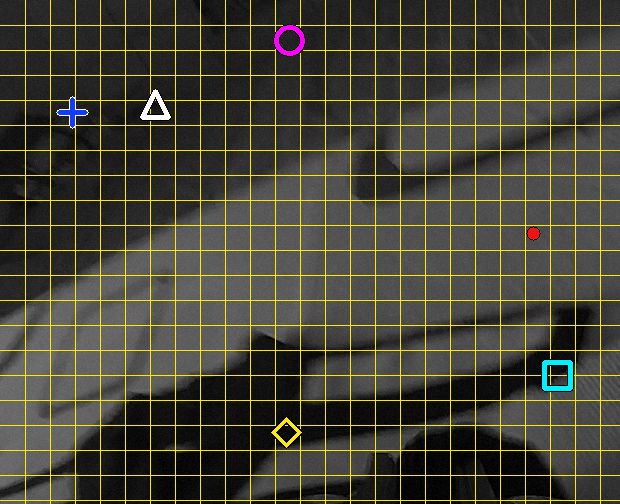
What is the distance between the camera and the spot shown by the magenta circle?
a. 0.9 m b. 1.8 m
b. 1.8 m

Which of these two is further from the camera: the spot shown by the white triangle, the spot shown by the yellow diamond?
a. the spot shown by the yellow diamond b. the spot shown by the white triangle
b. the spot shown by the white triangle

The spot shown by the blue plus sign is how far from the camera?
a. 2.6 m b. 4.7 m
a. 2.6 m

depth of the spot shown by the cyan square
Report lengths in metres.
0.2 m

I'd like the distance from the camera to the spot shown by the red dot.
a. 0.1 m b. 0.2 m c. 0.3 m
c. 0.3 m

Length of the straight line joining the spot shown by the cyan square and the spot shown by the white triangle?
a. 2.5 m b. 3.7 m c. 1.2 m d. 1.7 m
a. 2.5 m

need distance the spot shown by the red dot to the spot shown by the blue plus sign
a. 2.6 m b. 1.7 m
a. 2.6 m

